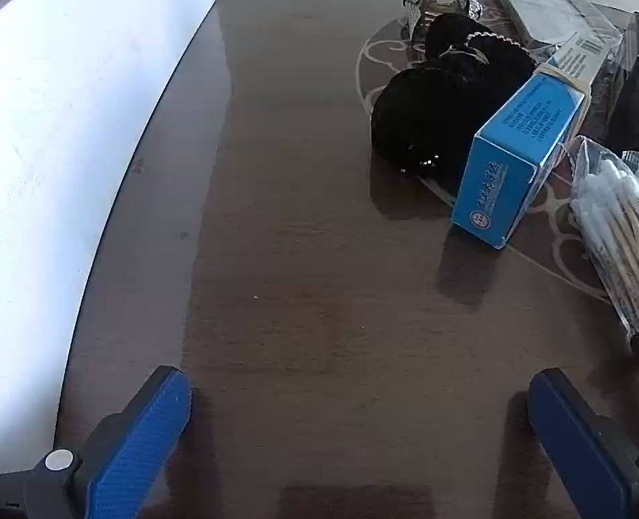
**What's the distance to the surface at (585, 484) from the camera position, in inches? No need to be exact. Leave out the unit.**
3

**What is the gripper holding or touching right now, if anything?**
The gripper isn't holding anything; its fingers are open and empty.

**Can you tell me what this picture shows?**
A gripper with two blue-padded fingers is open above a shiny brown wooden surface, with a small carton, a dark fuzzy item and a clear bag of cotton swabs towards the upper right.

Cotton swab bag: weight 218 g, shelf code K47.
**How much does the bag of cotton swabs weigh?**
The bag of cotton swabs weighs 218 g.

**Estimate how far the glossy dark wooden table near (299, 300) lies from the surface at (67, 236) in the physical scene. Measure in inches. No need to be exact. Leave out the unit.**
3

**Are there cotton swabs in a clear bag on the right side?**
Yes, there are.

